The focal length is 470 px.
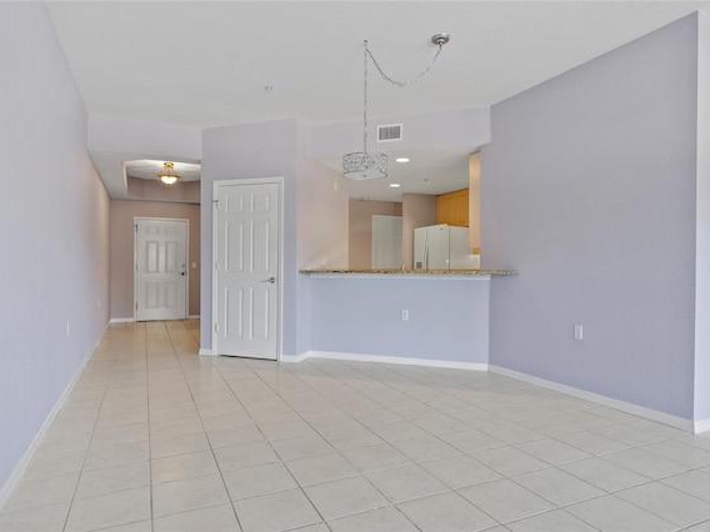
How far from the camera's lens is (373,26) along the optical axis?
316 centimetres

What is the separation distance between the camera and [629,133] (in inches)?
135

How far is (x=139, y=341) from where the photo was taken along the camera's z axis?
6503 mm

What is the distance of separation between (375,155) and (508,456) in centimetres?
222

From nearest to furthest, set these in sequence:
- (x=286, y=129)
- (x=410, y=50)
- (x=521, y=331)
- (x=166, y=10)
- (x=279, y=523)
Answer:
(x=279, y=523) → (x=166, y=10) → (x=410, y=50) → (x=521, y=331) → (x=286, y=129)

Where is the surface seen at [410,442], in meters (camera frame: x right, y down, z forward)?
(0.33, 1.05, 2.82)

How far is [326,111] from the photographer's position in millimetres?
4909

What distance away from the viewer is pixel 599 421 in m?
3.23

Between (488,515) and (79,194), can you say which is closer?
(488,515)

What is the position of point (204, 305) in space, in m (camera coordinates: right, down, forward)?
(-1.74, 0.45, 5.48)

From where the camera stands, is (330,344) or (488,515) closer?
(488,515)

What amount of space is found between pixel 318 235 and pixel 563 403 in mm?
3147

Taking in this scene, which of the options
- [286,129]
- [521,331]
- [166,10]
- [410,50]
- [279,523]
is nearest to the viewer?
[279,523]

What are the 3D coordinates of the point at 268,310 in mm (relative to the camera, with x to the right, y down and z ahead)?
(-956, 488, 5216)

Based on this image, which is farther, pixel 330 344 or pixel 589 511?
pixel 330 344

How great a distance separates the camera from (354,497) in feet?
7.03

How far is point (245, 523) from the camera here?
1920 millimetres

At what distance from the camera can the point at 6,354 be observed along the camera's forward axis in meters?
2.20

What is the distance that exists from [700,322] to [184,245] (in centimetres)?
834

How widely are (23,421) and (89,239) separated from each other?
3.28 metres

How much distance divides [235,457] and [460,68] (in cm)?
328

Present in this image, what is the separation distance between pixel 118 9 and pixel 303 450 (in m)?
2.90

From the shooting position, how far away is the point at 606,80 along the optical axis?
3.58 m
